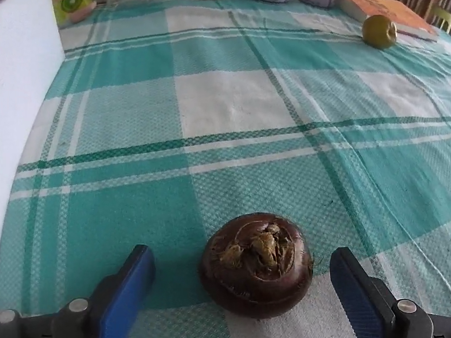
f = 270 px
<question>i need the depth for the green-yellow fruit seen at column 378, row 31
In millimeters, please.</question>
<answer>Roughly 281 mm from the viewpoint.</answer>
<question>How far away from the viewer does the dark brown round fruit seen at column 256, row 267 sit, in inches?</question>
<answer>The dark brown round fruit seen at column 256, row 267 sits about 3.7 in away.</answer>
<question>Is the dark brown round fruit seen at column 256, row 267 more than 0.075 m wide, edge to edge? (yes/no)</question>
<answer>No.</answer>
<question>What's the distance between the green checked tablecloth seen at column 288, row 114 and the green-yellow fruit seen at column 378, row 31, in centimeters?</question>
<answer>Estimated: 22.0 cm.</answer>
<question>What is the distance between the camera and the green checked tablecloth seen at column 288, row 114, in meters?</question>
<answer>Somewhere near 0.190 m.</answer>
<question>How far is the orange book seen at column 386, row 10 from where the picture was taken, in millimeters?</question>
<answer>Roughly 382 mm from the viewpoint.</answer>
